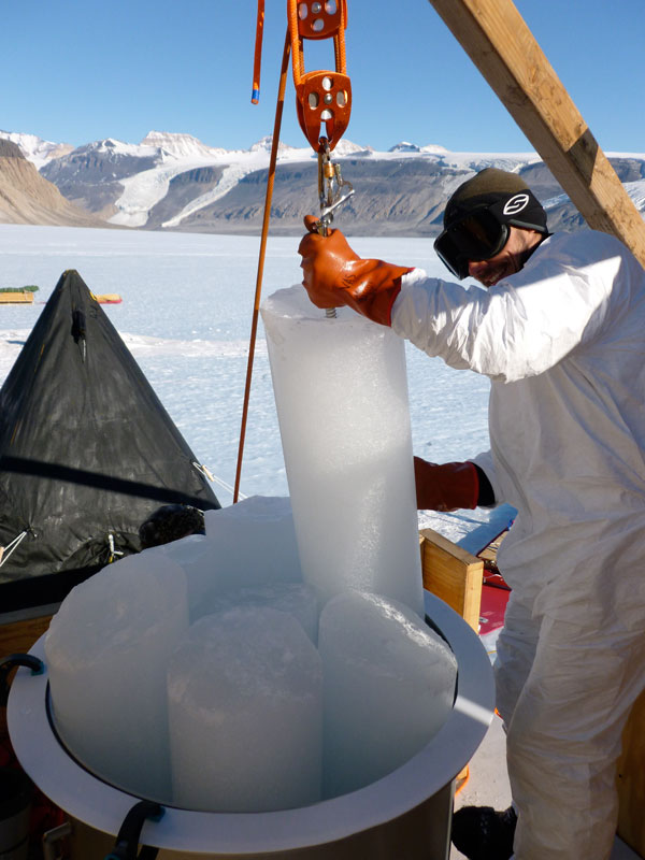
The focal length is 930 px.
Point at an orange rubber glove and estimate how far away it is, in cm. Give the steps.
Location: (347, 275)
Edge pixels: (300, 245), (391, 304)
Size in pixels = √((391 − 300)² + (304 − 245)²) = 108 px
Physical size ≈ 18.4 cm
Depth = focal length × physical size / size in pixels = 930 × 18.4 / 108 = 158.4 cm
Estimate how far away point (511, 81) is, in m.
1.833
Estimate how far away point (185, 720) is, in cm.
140.1
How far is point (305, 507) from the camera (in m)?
1.700
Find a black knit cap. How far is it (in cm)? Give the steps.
Location: (498, 200)
Edge pixels: (454, 194), (542, 206)
Size in pixels = √((542 − 454)² + (206 − 194)²) = 89 px
Physical size ≈ 17.9 cm
Depth = focal length × physical size / size in pixels = 930 × 17.9 / 89 = 187.0 cm
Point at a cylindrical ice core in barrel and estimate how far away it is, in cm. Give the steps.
Location: (346, 447)
Edge pixels: (298, 286), (378, 592)
Size in pixels = √((378 − 298)² + (592 − 286)²) = 316 px
Physical size ≈ 56.4 cm
Depth = focal length × physical size / size in pixels = 930 × 56.4 / 316 = 166.0 cm
